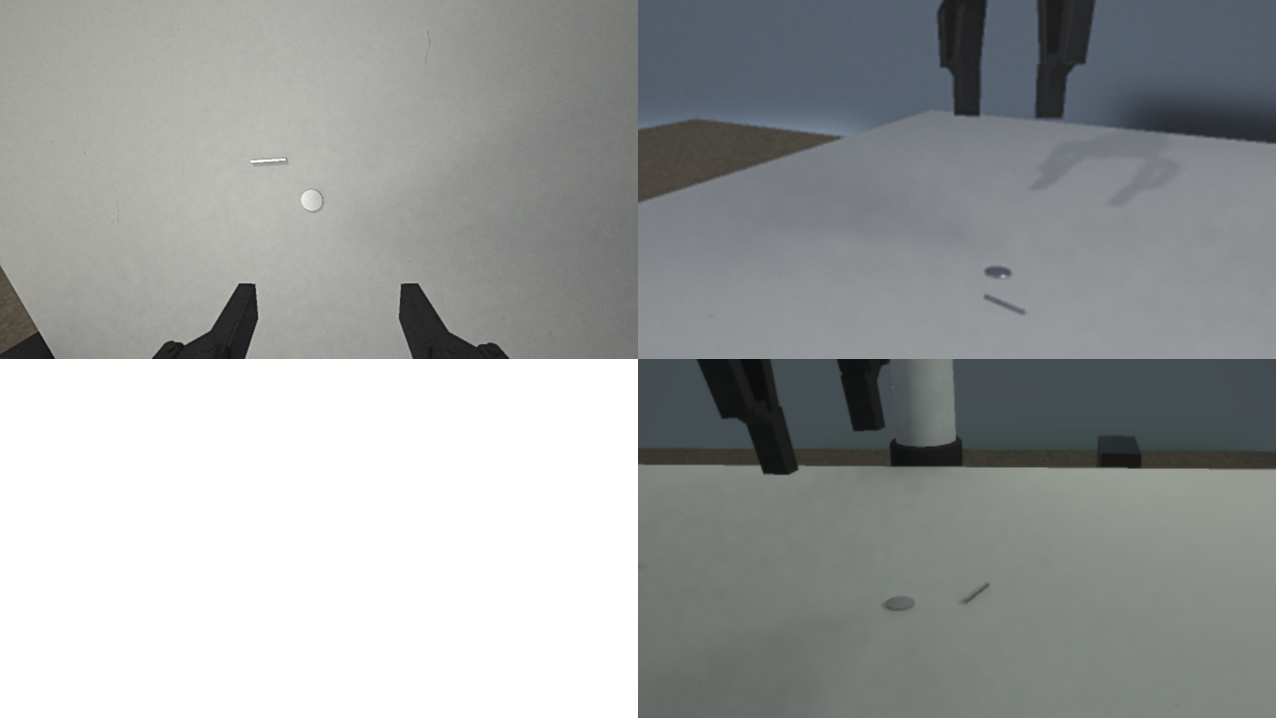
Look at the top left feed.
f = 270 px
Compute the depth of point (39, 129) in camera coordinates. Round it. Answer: Around 29 cm.
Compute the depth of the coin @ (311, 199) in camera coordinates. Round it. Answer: Around 25 cm.
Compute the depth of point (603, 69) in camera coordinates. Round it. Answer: Around 20 cm.
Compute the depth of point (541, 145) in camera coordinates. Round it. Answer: Around 22 cm.
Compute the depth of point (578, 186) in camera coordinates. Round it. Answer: Around 22 cm.
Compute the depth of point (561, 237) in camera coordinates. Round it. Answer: Around 23 cm.
